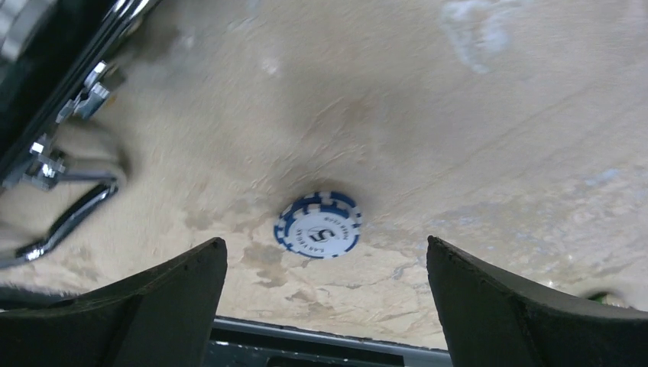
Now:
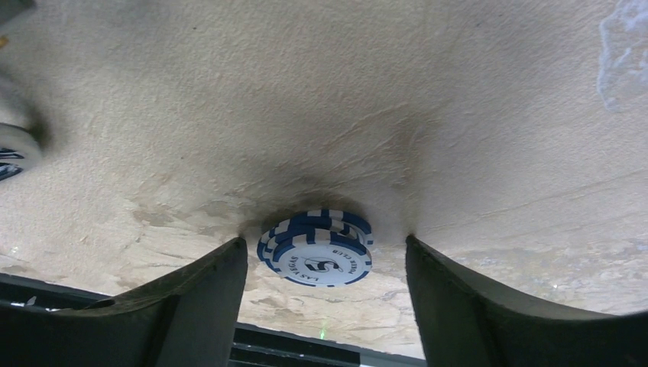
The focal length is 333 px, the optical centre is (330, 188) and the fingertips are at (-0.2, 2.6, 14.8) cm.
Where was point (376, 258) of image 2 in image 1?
[372, 233]
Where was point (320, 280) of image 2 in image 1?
[325, 250]
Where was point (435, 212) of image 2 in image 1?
[399, 179]
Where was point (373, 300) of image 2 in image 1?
[386, 280]
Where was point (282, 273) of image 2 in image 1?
[294, 248]
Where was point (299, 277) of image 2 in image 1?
[308, 250]
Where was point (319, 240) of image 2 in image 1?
[311, 209]
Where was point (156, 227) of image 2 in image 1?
[201, 231]
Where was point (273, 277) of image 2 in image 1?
[297, 267]
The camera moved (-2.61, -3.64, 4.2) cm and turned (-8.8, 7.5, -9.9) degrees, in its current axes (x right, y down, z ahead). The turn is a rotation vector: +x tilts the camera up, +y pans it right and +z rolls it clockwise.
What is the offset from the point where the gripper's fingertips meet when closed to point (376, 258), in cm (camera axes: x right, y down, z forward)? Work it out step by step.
In image 1: (372, 233)
Lens distortion: small
Without the rotation = (372, 233) rotated by (8.8, -7.5, 9.9) degrees = (324, 184)
Shift in y = 184 - 258 = -74 px
Pixels from centre = 184 - 188 = -4 px
Depth = (focal length * move down - pixels from centre * move ahead) / shift = (333 * (-3.64) - (-4) * 4.2) / (-74) = (-1212.12 - (-16.8)) / (-74) = -1195.32 / (-74) = 16.2 cm
Right of the camera = (x - centre x) * depth / focal length = (376 - 330) * 16.2 / 333 = 2.2 cm
Down from the camera = (y - centre y) * depth / focal length = (258 - 188) * 16.2 / 333 = 3.4 cm
Offset = (right, down, depth) - fingertips = (2.2, 3.4, 16.2) - (-0.2, 2.6, 14.8) = (2.4, 0.8, 1.4) cm
If I closed now, would that point be between the fingertips? maybe
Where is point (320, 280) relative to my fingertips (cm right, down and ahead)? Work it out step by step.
In image 1: (325, 250)
Lens distortion: small
Without the rotation = (325, 250) rotated by (8.8, -7.5, 9.9) degrees = (275, 193)
Shift in y = 193 - 280 = -87 px
Pixels from centre = 193 - 188 = 5 px
Depth = (focal length * move down - pixels from centre * move ahead) / shift = (333 * (-3.64) - 5 * 4.2) / (-87) = (-1212.12 - 21) / (-87) = -1233.12 / (-87) = 14.2 cm
Right of the camera = (x - centre x) * depth / focal length = (320 - 330) * 14.2 / 333 = -0.4 cm
Down from the camera = (y - centre y) * depth / focal length = (280 - 188) * 14.2 / 333 = 3.9 cm
Offset = (right, down, depth) - fingertips = (-0.4, 3.9, 14.2) - (-0.2, 2.6, 14.8) = (-0.2, 1.3, -0.6) cm
If I closed now, would that point be between the fingertips? yes
